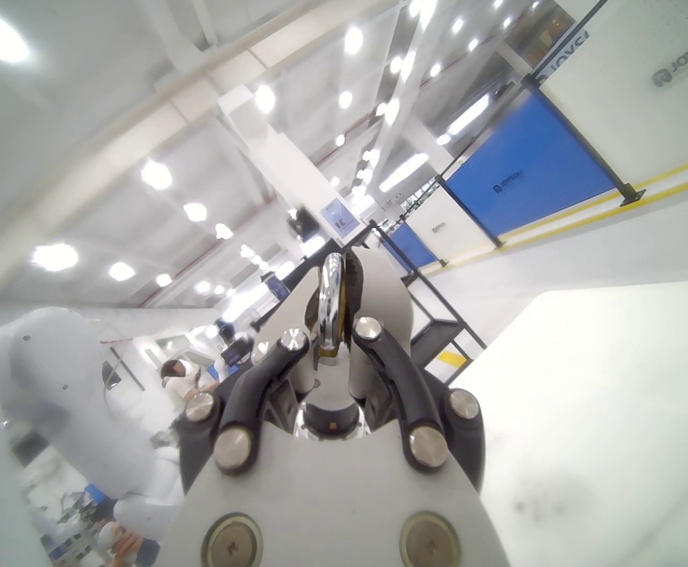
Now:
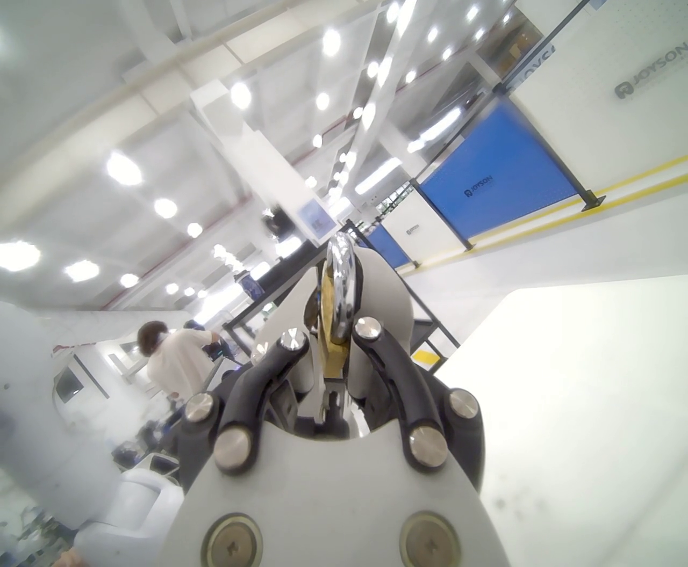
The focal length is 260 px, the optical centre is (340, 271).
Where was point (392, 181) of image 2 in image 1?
[417, 177]
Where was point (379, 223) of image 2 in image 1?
[404, 221]
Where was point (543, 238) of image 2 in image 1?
[578, 234]
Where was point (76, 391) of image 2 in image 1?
[114, 383]
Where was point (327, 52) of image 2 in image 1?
[349, 51]
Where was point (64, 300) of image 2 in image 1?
[104, 298]
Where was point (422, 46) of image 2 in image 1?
[446, 38]
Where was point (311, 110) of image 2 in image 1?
[334, 110]
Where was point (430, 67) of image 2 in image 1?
[456, 59]
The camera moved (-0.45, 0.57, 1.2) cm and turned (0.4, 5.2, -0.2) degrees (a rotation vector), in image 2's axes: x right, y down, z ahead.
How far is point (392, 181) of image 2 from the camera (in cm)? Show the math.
In image 1: (417, 177)
Lens distortion: small
Corrected for the turn = (417, 177) rotated by (-0.4, -5.2, 0.2) degrees = (392, 181)
Disparity in x = 392 - 392 = 0 px, too small to triangulate
Estimated depth: about 650.4 cm
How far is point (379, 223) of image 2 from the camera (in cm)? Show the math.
In image 1: (404, 221)
Lens distortion: small
Corrected for the turn = (404, 221) rotated by (-0.4, -5.2, 0.2) degrees = (380, 224)
Disparity in x = 380 - 379 = 1 px, too small to triangulate
Estimated depth: about 467.5 cm
